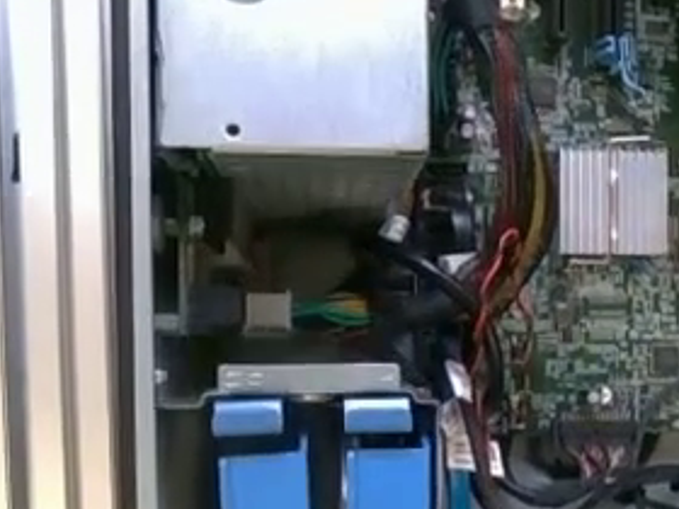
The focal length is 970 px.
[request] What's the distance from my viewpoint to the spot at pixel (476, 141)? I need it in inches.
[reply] 15.0
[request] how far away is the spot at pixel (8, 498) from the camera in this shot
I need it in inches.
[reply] 14.9
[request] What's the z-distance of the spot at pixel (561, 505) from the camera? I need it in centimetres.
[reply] 36.5
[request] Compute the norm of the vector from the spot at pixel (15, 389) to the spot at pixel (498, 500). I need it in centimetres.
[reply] 19.4
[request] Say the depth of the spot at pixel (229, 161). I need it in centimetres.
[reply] 24.4
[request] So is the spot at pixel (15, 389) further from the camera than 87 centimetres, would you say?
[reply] no
